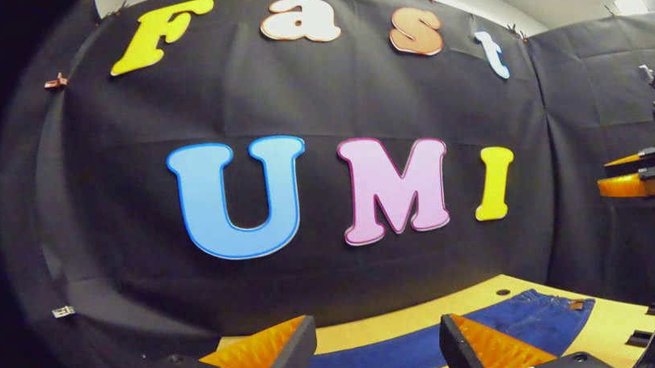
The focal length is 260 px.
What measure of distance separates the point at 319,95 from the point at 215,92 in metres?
0.273

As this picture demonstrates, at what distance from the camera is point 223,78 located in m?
0.589

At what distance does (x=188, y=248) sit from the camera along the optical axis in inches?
23.00

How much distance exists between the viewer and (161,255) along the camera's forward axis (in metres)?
0.569

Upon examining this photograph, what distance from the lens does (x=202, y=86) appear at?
580 mm

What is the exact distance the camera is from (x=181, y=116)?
0.572 metres

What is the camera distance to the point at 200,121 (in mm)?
582

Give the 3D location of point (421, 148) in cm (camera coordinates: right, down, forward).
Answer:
(26.9, -12.1, 70.8)

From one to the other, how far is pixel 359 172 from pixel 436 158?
248 mm

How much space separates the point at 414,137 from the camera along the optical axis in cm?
70.2

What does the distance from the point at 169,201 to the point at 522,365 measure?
27.76 inches

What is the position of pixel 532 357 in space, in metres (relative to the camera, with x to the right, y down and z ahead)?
(0.071, 0.073, 0.051)

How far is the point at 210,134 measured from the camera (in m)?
0.588

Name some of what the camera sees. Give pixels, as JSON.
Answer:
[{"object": "table", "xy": [364, 332]}]

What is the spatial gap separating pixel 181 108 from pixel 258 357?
0.676 m
